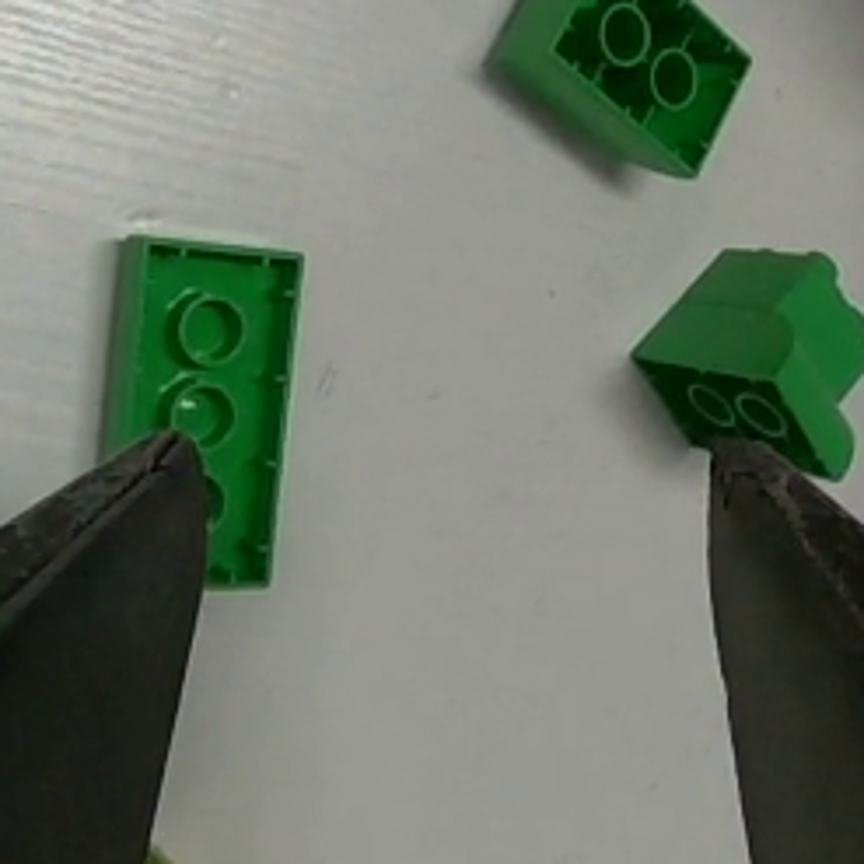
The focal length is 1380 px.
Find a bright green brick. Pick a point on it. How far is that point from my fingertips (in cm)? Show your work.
Where the fingertips would meet: pixel (452, 468), depth ≈ 14.9 cm
Bright green brick: pixel (204, 309), depth ≈ 25.4 cm
Ahead = object depth - fingertip depth = 25.4 - 14.9 = 10.5 cm
Right of the fingertips ≈ -5.0 cm
Down from the fingertips ≈ -1.7 cm
Total distance = √(ahead² + right² + down²) = √(10.5² + (-5.0)² + (-1.7)²) = 11.8 cm
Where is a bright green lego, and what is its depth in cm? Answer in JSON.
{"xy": [610, 47], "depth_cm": 29.4}
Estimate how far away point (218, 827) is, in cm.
27.1
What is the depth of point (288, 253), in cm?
25.6
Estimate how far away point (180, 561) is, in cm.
13.9
